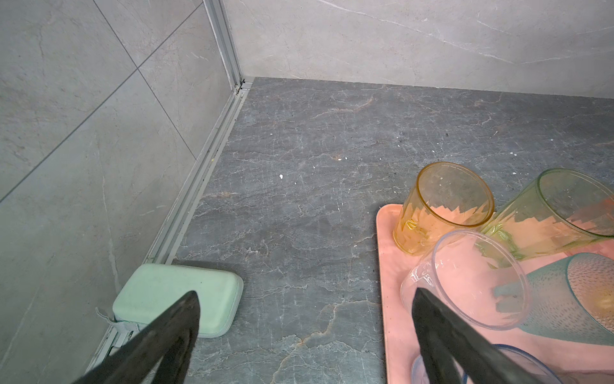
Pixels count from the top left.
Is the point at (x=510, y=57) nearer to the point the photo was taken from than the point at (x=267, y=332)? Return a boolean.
false

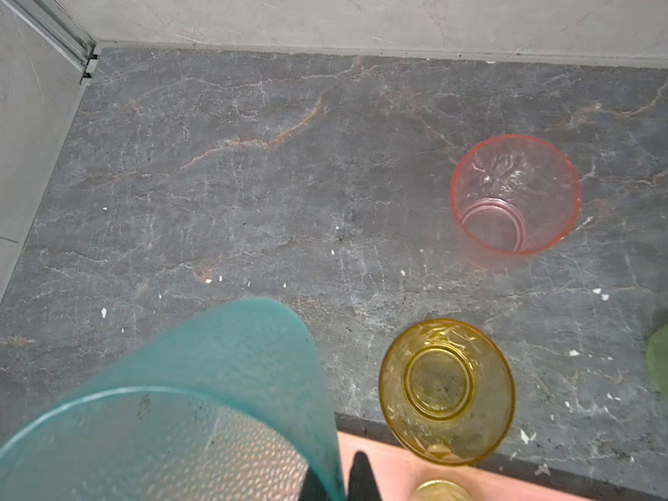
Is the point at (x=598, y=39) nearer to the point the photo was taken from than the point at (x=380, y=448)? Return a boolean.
false

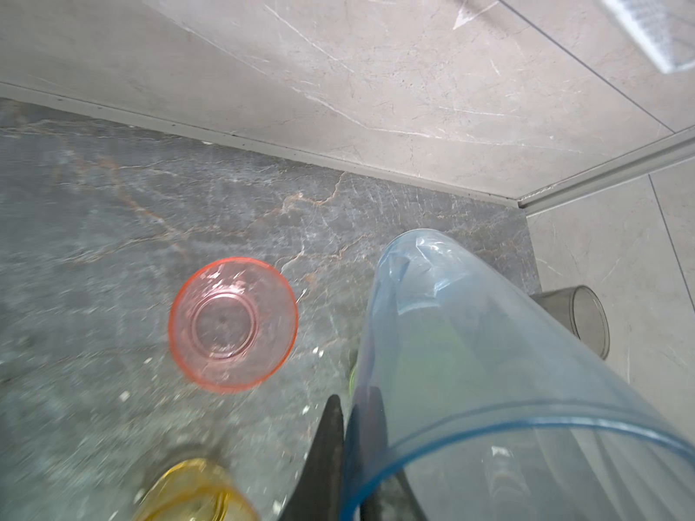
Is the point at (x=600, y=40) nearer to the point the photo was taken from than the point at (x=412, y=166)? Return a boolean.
true

